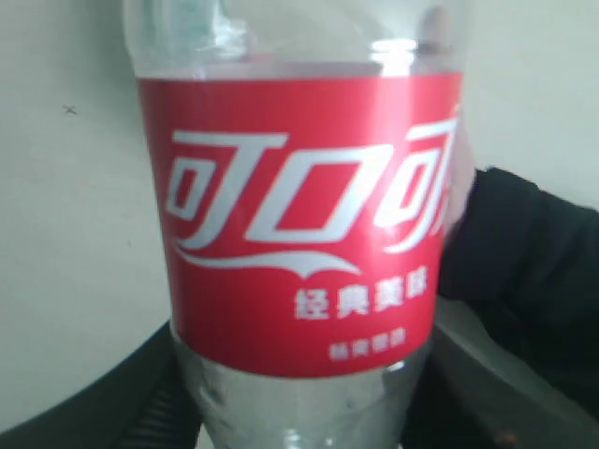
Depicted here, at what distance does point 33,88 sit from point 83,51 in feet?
0.146

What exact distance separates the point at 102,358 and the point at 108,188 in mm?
125

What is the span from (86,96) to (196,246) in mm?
315

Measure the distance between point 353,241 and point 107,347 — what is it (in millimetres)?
329

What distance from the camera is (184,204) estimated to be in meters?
0.068

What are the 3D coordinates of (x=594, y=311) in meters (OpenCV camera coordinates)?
(0.173, 0.061, 0.272)

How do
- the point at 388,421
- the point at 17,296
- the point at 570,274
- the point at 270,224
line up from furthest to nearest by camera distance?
the point at 17,296, the point at 570,274, the point at 388,421, the point at 270,224

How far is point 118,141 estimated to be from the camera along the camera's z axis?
34.1 centimetres

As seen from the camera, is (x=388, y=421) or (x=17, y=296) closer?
(x=388, y=421)

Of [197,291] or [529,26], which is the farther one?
[529,26]

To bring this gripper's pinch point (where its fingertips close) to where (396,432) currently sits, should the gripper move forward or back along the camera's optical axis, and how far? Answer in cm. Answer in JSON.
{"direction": "back", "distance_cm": 2.6}

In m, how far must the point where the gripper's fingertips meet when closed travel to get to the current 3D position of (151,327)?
0.256

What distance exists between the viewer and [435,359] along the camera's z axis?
3.45 inches

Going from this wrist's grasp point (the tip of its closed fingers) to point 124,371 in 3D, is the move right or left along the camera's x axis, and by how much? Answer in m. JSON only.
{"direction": "left", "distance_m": 0.032}

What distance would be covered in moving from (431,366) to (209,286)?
0.148ft

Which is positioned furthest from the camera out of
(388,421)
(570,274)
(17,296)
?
(17,296)

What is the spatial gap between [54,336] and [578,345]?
35.0cm

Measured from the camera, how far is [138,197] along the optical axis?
34.2 centimetres

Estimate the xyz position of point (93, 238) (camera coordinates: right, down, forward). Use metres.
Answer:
(-0.150, 0.023, 0.340)

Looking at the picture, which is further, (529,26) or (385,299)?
(529,26)

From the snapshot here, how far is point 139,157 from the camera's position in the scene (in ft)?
1.124

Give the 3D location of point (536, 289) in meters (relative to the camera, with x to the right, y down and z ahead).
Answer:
(0.145, 0.050, 0.284)

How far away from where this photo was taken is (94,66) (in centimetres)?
33.9

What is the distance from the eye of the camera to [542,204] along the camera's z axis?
0.939 ft

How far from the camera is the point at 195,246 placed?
2.74 inches

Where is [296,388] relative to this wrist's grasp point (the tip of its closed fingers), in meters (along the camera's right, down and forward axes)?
(-0.002, -0.006, -0.048)

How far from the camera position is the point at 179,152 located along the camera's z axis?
6.5cm
